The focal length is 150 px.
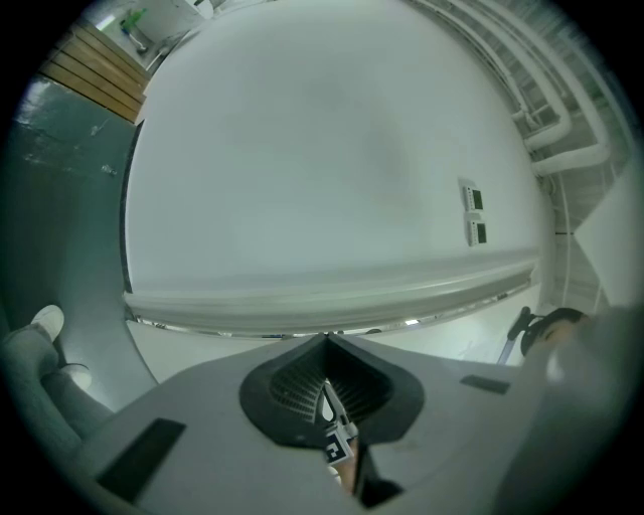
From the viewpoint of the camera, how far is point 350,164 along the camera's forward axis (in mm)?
347

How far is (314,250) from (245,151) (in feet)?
1.131

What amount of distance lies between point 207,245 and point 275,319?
11.14 inches

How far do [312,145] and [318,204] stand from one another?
167 millimetres

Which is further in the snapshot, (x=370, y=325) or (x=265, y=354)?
(x=370, y=325)

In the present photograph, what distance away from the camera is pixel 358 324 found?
0.365 meters

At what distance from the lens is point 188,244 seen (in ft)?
1.225

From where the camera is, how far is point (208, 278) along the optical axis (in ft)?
1.257

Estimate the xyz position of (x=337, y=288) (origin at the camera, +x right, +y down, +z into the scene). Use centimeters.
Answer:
(3.6, 7.2, 37.0)

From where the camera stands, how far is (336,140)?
1.117 ft

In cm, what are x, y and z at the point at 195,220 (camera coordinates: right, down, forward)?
(-37.6, -11.4, 36.5)

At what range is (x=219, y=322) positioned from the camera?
1.206ft

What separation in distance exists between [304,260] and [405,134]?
465 millimetres

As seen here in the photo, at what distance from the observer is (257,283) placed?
0.382 meters

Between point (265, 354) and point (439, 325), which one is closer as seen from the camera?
point (265, 354)

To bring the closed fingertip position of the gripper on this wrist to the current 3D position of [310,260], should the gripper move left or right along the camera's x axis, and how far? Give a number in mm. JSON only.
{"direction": "left", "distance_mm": 39}

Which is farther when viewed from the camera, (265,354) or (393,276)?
(393,276)

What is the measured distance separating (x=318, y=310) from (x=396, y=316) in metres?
0.206

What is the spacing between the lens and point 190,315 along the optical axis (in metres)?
0.370

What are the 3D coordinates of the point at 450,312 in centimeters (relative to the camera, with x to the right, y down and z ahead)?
(37.2, 15.6, 35.4)

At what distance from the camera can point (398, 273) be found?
1.222 feet

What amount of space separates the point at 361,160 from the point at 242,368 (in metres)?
0.444

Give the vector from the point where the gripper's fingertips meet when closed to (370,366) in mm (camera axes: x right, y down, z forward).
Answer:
(15, -1, -47)

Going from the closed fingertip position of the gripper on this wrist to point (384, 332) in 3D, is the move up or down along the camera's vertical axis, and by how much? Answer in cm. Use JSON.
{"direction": "down", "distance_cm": 13.6}

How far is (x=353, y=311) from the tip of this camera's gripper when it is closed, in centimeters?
27.5
